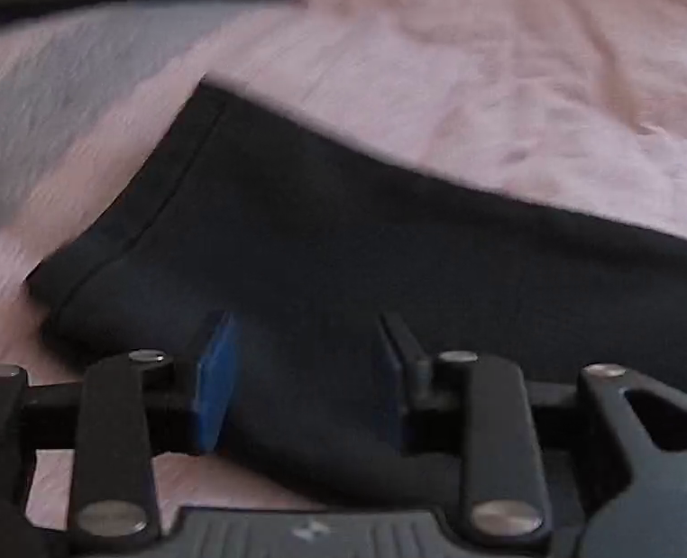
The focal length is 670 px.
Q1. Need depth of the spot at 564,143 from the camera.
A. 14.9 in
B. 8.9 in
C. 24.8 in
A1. A

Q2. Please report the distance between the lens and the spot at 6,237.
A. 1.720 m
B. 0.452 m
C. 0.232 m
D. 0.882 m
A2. C

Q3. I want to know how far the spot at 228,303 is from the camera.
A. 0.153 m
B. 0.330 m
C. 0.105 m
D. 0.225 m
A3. D

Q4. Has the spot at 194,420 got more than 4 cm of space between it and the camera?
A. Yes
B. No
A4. A

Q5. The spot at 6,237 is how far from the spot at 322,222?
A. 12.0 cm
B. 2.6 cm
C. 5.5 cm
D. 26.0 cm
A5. A

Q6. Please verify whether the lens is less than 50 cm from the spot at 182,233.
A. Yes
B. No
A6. A

